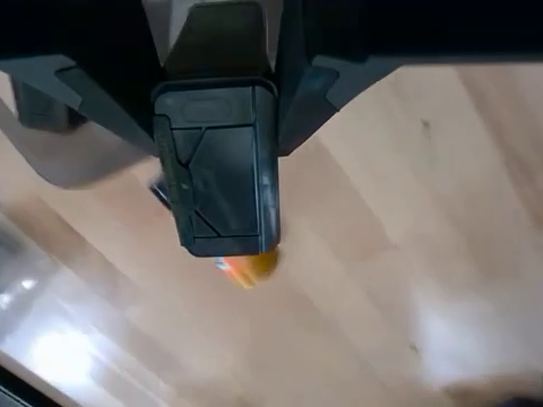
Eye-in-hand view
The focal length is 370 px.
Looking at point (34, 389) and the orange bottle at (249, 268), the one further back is point (34, 389).
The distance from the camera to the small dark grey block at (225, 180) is 94 mm.
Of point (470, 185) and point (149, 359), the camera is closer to point (470, 185).
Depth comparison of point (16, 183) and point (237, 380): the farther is point (237, 380).
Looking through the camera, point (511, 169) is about 276 mm away.
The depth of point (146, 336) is 406 mm.
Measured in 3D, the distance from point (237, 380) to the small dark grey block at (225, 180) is 401 mm.
